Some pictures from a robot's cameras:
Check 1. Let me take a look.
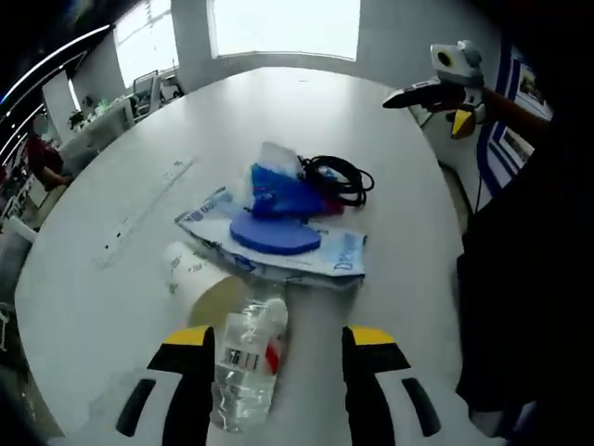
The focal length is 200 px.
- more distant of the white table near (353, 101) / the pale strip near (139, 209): the white table
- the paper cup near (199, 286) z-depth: 6.6 inches
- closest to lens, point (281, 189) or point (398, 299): point (398, 299)
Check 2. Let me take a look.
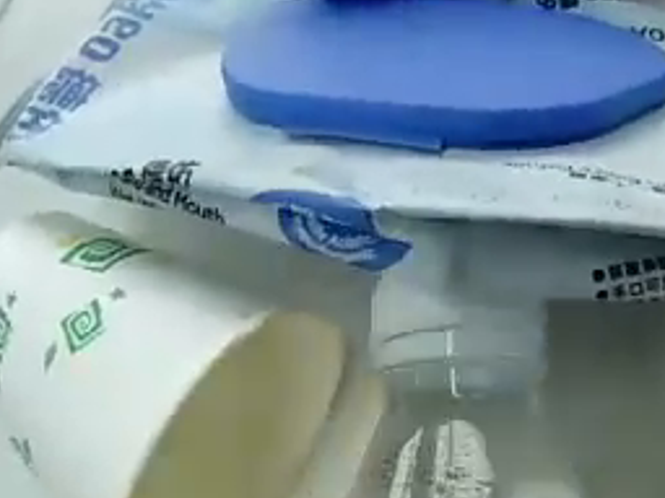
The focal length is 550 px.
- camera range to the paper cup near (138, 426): 3.5 inches
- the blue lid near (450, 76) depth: 4.0 inches
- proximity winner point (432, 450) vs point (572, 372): point (432, 450)
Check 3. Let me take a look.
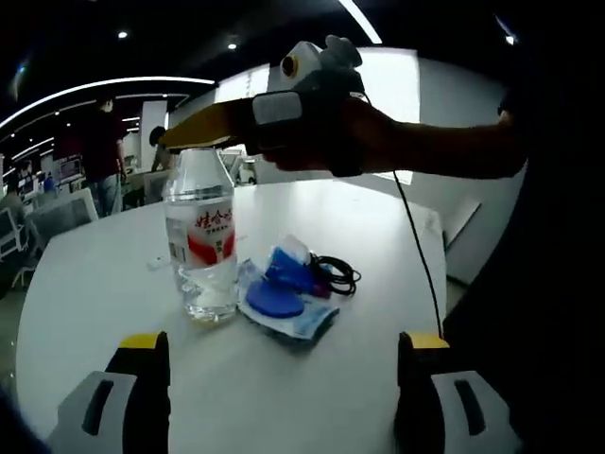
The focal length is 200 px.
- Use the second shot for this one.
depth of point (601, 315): 5.1 inches
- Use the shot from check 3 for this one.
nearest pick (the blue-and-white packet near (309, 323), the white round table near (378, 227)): the blue-and-white packet
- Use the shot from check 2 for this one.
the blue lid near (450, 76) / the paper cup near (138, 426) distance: 3.3 inches
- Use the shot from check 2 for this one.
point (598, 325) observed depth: 5.0 inches
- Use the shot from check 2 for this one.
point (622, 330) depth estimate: 4.9 inches
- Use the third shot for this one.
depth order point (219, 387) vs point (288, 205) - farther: point (288, 205)
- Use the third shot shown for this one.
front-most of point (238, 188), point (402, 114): point (238, 188)
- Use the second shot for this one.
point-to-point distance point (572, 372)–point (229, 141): 3.9 inches
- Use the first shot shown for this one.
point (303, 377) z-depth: 6.7 inches
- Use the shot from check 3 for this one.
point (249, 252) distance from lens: 19.2 inches
